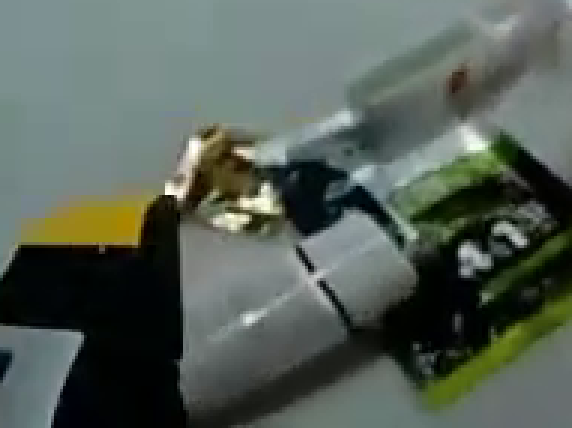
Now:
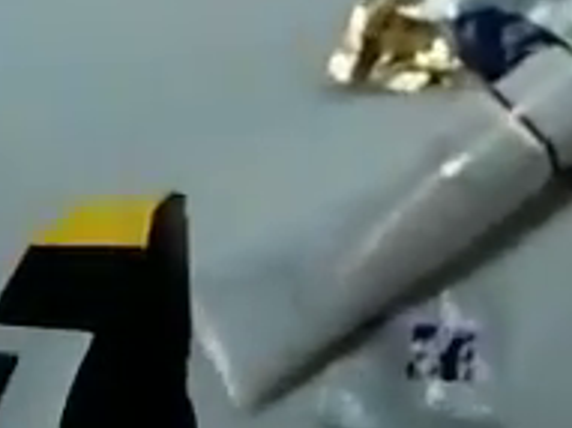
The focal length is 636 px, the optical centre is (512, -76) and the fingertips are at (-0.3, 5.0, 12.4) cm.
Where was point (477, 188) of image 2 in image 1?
[271, 340]
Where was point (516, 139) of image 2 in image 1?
[313, 300]
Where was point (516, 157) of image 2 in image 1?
[311, 317]
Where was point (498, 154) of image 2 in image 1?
[294, 312]
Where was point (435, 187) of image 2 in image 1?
[232, 333]
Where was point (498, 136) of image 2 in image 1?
[296, 295]
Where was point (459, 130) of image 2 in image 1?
[263, 282]
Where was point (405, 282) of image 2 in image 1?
[203, 411]
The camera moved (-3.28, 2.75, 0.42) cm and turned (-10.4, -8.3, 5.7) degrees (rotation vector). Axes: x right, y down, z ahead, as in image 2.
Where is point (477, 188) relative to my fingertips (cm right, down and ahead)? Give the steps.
Match in image 1: (271, 340)
Lens distortion: too large to triangulate
Depth: about 21.1 cm
Right of the camera: about -1.2 cm
Down from the camera: about 9.3 cm
From the fingertips = (right, down, depth) - fingertips = (-1.2, 9.3, 21.1) - (-0.3, 5.0, 12.4) = (-0.9, 4.3, 8.7) cm
Between the fingers? no
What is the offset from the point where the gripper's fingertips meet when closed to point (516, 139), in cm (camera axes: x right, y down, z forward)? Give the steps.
Match in image 1: (313, 300)
Lens distortion: too large to triangulate
Depth: about 22.1 cm
Right of the camera: about 0.1 cm
Down from the camera: about 7.8 cm
From the fingertips = (right, down, depth) - fingertips = (0.1, 7.8, 22.1) - (-0.3, 5.0, 12.4) = (0.4, 2.8, 9.7) cm
Between the fingers? no
